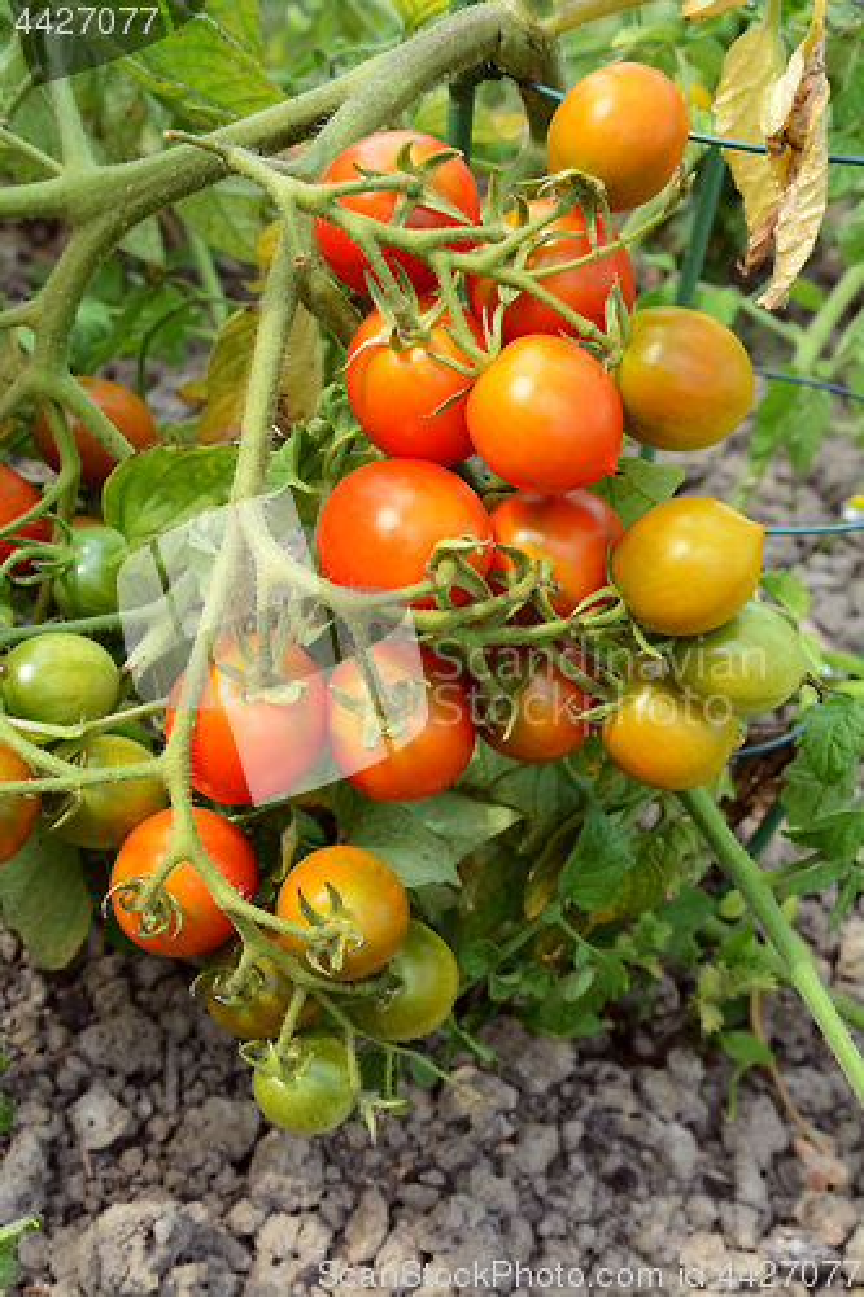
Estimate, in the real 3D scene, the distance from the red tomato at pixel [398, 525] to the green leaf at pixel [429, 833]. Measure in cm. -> roughly 10.9cm
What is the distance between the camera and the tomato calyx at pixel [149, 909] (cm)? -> roughly 32.6cm
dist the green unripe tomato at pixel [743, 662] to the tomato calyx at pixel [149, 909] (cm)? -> roughly 16.1cm
